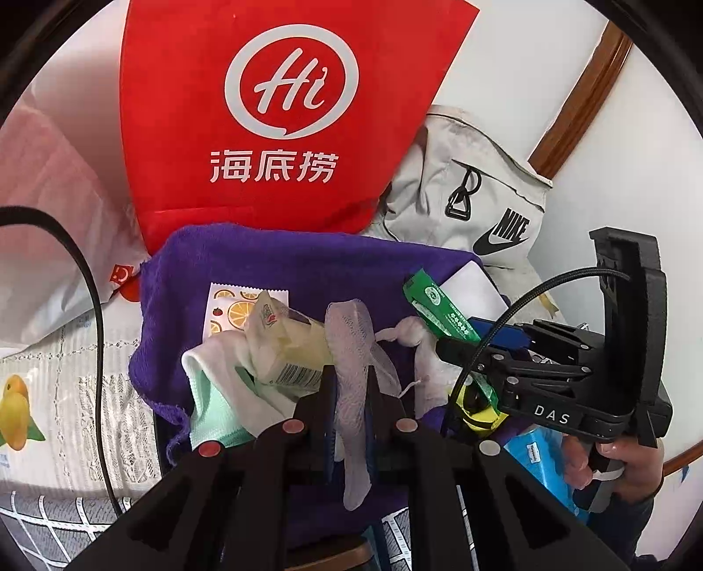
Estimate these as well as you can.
- Give the depth of the purple towel at 308,264 relative to the camera. A rough figure will do.
- roughly 23 centimetres
- Give the depth of the mint-and-white sock at 211,395 relative to the camera. A rough figure will do.
- roughly 12 centimetres
- Give the depth of the beige Nike bag at 479,193 relative to the camera. A rough figure will do.
- roughly 27 centimetres
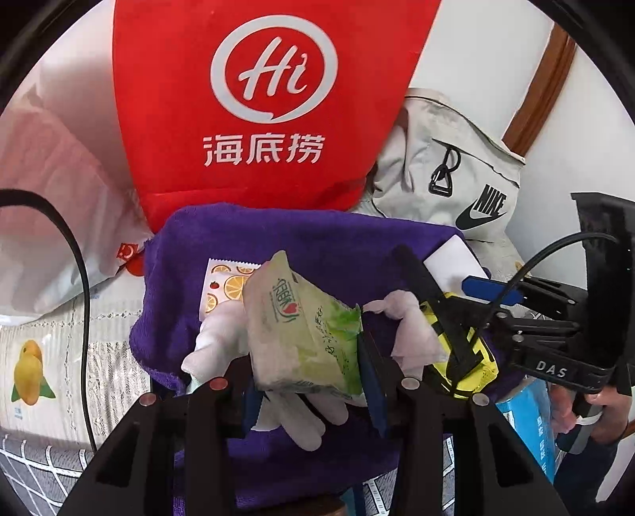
- Give the depth of the white gloves at 301,416 relative to the camera. A rough figure will do.
- roughly 12 centimetres
- Give the depth of the green tissue pack at 301,325 relative to the camera. A rough figure will do.
- roughly 8 centimetres
- Give the depth of pixel 341,364 relative to the camera. A rough figure will do.
- roughly 9 centimetres
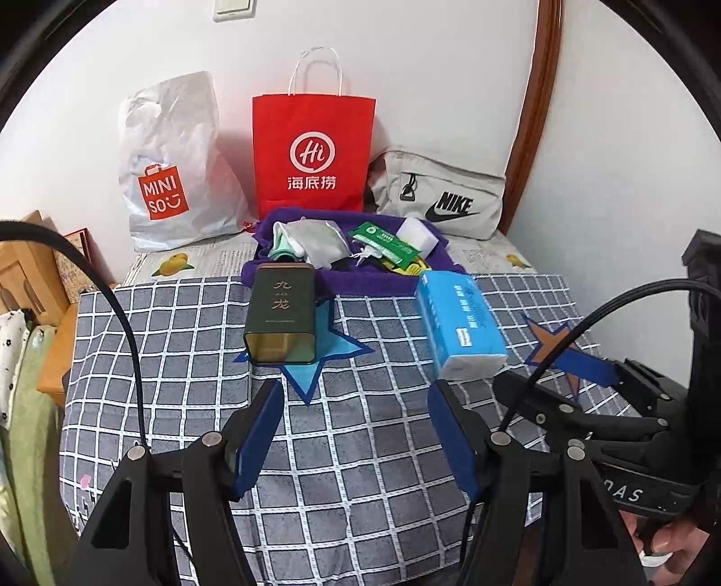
- Give the depth of the white Miniso bag at 171,167 relative to the camera. A rough figure will do.
- roughly 32 centimetres
- Give the depth of the dark green tin at 282,311 relative to the camera. A rough figure will do.
- roughly 30 centimetres
- Give the depth of pixel 163,145 relative to the camera. A rough figure will do.
- roughly 30 centimetres
